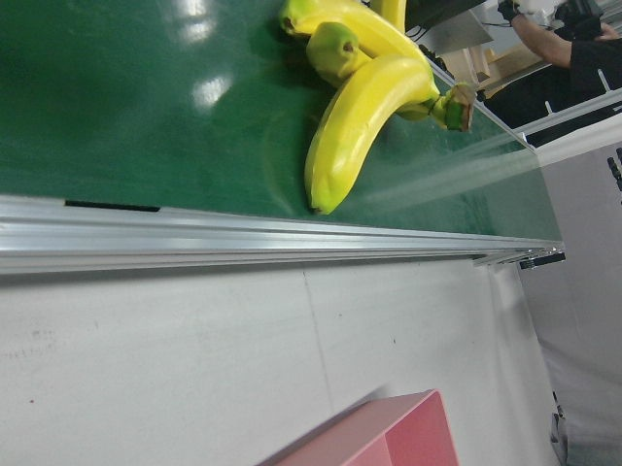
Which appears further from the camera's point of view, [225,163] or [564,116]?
[564,116]

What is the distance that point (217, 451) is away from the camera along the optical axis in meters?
0.44

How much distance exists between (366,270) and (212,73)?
54.1cm

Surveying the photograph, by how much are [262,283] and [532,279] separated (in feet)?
4.19

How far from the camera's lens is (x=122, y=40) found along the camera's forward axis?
228 mm

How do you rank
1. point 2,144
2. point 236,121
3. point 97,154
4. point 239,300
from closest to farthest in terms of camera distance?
point 2,144 < point 97,154 < point 236,121 < point 239,300

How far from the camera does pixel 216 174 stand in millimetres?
256

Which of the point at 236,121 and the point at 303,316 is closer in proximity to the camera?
the point at 236,121

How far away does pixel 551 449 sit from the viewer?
1.33m

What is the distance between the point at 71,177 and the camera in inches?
7.42

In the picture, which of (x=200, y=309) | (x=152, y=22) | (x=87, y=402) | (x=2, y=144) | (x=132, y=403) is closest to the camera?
(x=2, y=144)

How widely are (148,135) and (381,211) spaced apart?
0.24 m

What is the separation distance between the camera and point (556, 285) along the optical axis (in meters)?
1.49

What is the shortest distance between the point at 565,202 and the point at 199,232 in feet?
4.97

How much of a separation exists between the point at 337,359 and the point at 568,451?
1.24 metres

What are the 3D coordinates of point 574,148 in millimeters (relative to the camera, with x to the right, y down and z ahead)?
(864, -280, 1472)

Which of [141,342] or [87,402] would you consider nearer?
[87,402]

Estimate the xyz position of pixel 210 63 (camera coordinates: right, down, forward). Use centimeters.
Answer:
(-6.3, -10.5, 27.7)

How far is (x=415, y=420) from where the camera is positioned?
63.7 cm

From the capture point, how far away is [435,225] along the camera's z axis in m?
0.52

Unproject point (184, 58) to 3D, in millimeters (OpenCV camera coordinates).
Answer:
(-74, -101, 260)

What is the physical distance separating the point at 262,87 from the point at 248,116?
0.04 m

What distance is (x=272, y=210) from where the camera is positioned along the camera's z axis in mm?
288
